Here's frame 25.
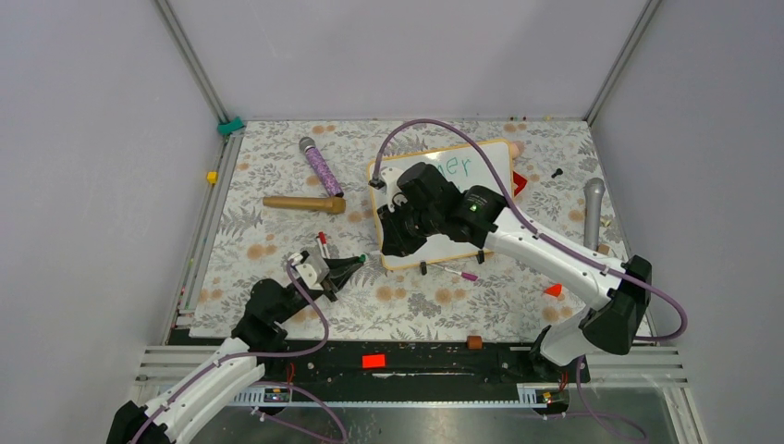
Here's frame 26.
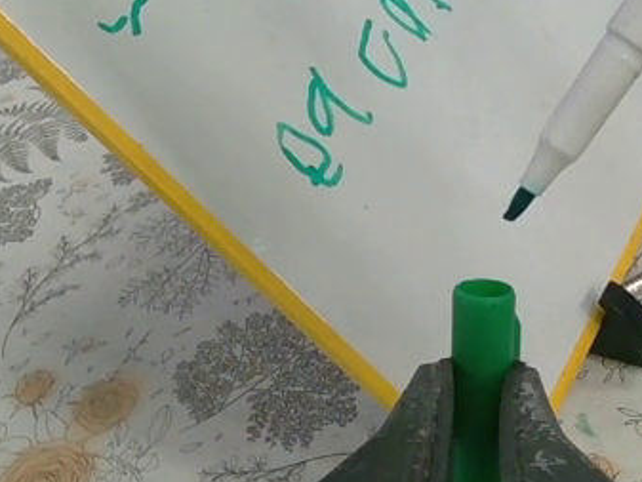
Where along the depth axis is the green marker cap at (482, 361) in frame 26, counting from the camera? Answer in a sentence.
The depth at the green marker cap at (482, 361) in frame 26 is 0.134 metres.
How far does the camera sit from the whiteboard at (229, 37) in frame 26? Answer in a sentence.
The whiteboard at (229, 37) in frame 26 sits 0.285 metres from the camera.
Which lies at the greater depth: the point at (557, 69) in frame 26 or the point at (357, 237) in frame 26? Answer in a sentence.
Of the two, the point at (557, 69) in frame 26 and the point at (357, 237) in frame 26, the farther is the point at (557, 69) in frame 26.
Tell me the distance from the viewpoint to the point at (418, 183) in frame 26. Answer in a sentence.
The camera is separated from the point at (418, 183) in frame 26 by 0.303 metres.
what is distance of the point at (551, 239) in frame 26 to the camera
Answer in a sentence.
Seen from the camera, the point at (551, 239) in frame 26 lies at a depth of 0.328 metres.
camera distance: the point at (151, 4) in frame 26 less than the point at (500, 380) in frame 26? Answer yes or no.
no
